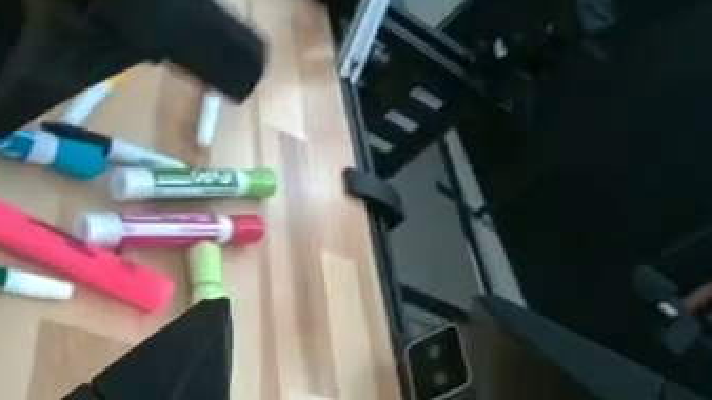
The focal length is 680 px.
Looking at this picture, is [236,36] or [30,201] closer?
[236,36]

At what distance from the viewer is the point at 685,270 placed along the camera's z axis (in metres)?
2.084

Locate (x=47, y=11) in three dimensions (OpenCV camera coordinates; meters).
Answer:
(-0.117, -0.071, 0.248)

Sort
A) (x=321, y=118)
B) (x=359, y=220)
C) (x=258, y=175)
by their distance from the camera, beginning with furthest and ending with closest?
(x=321, y=118) → (x=359, y=220) → (x=258, y=175)

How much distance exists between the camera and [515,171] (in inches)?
105.80

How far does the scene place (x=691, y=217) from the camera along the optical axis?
2.106m

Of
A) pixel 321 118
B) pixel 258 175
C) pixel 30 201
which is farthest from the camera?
pixel 321 118

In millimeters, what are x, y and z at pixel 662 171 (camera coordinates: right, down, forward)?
(949, -88, 2218)

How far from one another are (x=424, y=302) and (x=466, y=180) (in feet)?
2.691

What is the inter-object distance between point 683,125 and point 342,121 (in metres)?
1.914

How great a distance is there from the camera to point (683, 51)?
7.465 feet

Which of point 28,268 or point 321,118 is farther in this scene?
point 321,118

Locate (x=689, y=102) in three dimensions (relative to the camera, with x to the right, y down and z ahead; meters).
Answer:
(1.026, -0.303, 2.209)

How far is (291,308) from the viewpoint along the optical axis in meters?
0.409

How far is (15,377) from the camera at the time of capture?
0.268 m

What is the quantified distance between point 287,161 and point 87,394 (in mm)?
431

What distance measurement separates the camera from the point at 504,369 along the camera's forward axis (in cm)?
9.4

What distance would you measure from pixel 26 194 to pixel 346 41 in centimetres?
39.9

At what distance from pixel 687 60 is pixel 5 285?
7.723 ft

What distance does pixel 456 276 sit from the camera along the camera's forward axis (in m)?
2.396

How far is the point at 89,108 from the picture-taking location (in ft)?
1.243

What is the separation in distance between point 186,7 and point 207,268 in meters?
0.175

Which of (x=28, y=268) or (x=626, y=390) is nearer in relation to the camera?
(x=626, y=390)
